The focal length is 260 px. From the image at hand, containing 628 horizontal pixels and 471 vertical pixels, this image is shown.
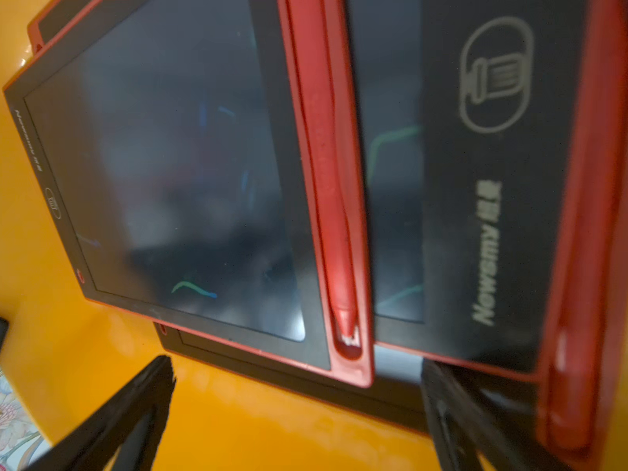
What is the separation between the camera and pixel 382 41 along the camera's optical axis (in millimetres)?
62

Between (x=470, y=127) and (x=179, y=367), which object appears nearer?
(x=470, y=127)

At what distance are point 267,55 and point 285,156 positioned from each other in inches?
1.03

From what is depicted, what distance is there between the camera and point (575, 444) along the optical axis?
0.075 meters

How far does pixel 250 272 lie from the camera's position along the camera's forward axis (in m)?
0.098

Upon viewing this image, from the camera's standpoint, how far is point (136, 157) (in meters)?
0.107

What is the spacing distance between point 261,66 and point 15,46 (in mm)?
181

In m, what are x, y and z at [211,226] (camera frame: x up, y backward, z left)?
(0.004, -0.100, 0.041)

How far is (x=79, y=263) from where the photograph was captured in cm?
16.0

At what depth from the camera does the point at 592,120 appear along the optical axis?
5.4cm

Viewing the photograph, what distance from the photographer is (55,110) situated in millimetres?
120

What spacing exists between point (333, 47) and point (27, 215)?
217 mm

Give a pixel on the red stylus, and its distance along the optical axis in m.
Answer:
(335, 204), 0.076 m

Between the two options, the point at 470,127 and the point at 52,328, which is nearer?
the point at 470,127

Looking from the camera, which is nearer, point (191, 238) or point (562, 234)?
point (562, 234)

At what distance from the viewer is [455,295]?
0.240ft

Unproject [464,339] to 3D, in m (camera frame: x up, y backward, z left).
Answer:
(-0.026, -0.076, -0.041)

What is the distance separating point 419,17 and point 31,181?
0.765 ft
